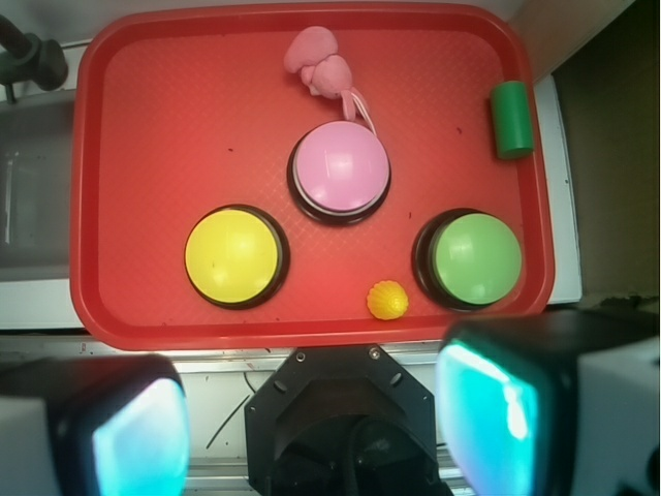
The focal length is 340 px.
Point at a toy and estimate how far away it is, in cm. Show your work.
Location: (320, 66)
Opposite edges: (296, 38), (367, 107)
Size in the image = sqrt((367 - 296)^2 + (107 - 38)^2) = 99 px
Actual size ≈ 7.9 cm
Distance from the camera = focal length * actual size / size in the image = 340 * 7.9 / 99 = 27.1 cm
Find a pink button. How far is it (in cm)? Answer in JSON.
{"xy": [340, 171], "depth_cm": 26.5}
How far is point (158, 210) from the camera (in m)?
0.291
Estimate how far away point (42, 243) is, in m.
0.295
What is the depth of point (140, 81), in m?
0.298
